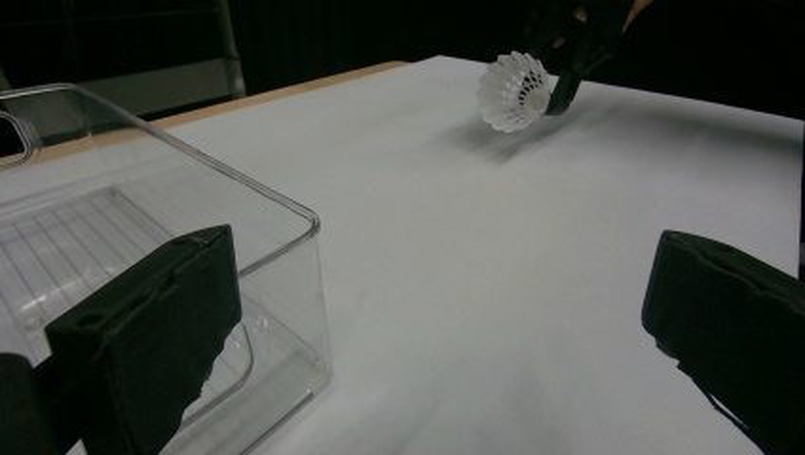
required jaw opening for the shuttlecock: 7.2 centimeters
